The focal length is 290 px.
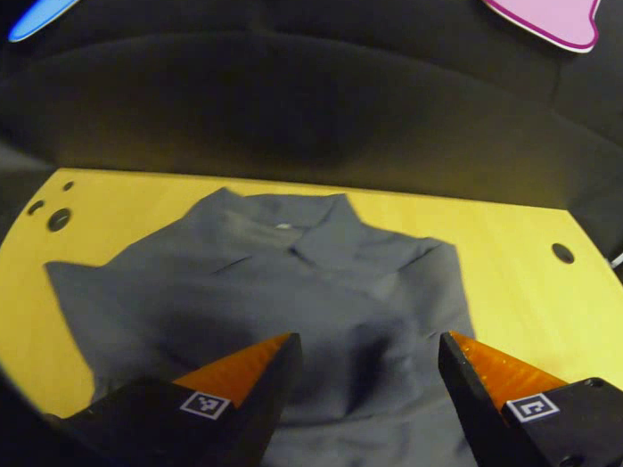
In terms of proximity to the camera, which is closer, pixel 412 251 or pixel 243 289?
pixel 243 289

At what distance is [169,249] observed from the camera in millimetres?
307

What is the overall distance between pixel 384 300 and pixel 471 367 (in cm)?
19.0

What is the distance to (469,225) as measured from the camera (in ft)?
1.242

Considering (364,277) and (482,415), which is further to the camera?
(364,277)

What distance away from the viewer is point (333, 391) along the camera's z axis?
0.206 m

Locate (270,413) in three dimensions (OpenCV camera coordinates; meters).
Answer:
(-0.020, 0.077, 0.088)

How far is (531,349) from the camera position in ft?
0.758

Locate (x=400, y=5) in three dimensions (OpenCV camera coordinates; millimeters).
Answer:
(56, -200, 145)

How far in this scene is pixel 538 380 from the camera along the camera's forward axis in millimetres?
69

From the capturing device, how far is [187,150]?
33.4 centimetres

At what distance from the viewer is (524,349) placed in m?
0.232

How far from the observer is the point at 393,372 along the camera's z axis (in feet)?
0.695

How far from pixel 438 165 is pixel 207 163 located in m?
0.309

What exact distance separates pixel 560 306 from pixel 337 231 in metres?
0.340

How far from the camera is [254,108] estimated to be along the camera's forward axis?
0.264m

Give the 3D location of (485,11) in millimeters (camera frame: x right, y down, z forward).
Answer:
(128, -208, 130)

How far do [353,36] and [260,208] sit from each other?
0.244m

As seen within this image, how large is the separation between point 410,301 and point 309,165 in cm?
22.2

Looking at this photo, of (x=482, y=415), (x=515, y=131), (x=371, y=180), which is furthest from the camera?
(x=371, y=180)

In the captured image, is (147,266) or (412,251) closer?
(147,266)

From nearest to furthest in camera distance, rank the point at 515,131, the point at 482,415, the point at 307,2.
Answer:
the point at 482,415
the point at 307,2
the point at 515,131

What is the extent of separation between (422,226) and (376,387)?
0.833 ft
